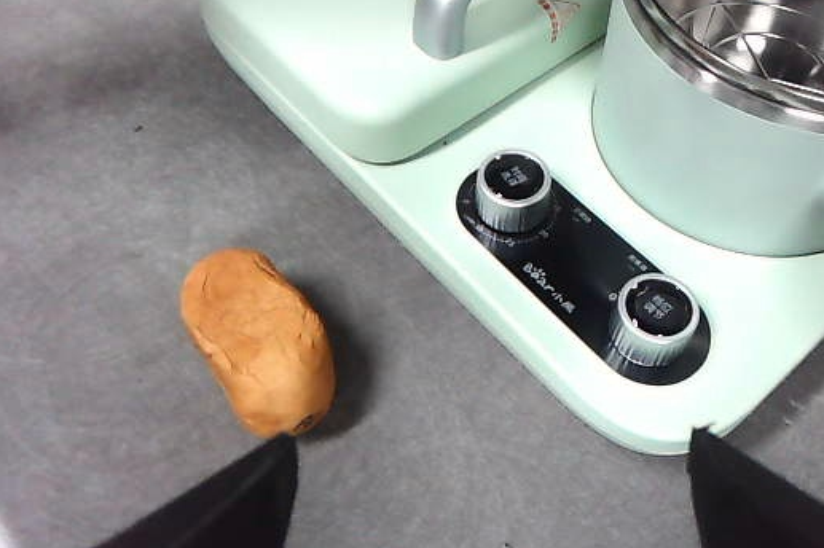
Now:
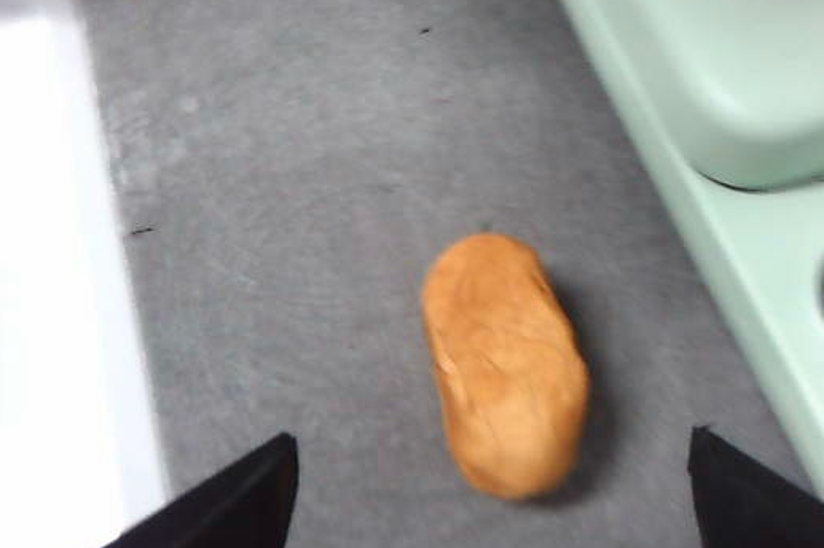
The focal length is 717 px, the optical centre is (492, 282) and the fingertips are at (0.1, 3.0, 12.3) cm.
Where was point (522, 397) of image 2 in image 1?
[273, 348]
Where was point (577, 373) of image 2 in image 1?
[311, 320]
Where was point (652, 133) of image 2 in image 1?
[331, 151]
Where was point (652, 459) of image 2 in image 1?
[401, 375]
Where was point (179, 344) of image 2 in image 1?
out of view
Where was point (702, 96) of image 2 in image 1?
[340, 110]
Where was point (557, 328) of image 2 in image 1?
[288, 296]
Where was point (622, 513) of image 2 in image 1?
[387, 419]
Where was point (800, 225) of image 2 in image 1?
[440, 175]
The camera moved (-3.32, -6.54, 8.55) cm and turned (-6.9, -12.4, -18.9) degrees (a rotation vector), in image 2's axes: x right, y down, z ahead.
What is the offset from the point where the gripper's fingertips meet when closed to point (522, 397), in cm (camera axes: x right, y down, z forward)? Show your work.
Match in image 1: (273, 348)
Lens distortion: small
Corrected for the turn = (273, 348) rotated by (6.9, 12.4, 18.9) degrees = (437, 215)
Shift in y = 215 - 397 = -182 px
Pixels from centre = 215 - 282 = -67 px
Depth = (focal length · move down - pixels from centre · move ahead) / shift = (717 · (-6.54) - (-67) · 8.55) / (-182) = (-4689.18 - (-572.85)) / (-182) = -4116.33 / (-182) = 22.6 cm
Right of the camera = (x - centre x) · depth / focal length = (522 - 492) · 22.6 / 717 = 0.9 cm
Down from the camera = (y - centre y) · depth / focal length = (397 - 282) · 22.6 / 717 = 3.6 cm
Offset = (right, down, depth) - fingertips = (0.9, 3.6, 22.6) - (0.1, 3.0, 12.3) = (0.8, 0.6, 10.3) cm
Between the fingers? no
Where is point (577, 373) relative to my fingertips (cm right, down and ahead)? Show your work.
Match in image 1: (311, 320)
Lens distortion: small
Corrected for the turn = (311, 320) rotated by (6.9, 12.4, 18.9) degrees = (478, 201)
Shift in y = 201 - 373 = -172 px
Pixels from centre = 201 - 282 = -81 px
Depth = (focal length · move down - pixels from centre · move ahead) / shift = (717 · (-6.54) - (-81) · 8.55) / (-172) = (-4689.18 - (-692.55)) / (-172) = -3996.63 / (-172) = 23.2 cm
Right of the camera = (x - centre x) · depth / focal length = (577 - 492) · 23.2 / 717 = 2.8 cm
Down from the camera = (y - centre y) · depth / focal length = (373 - 282) · 23.2 / 717 = 2.9 cm
Offset = (right, down, depth) - fingertips = (2.8, 2.9, 23.2) - (0.1, 3.0, 12.3) = (2.7, -0.1, 10.9) cm
Between the fingers? no
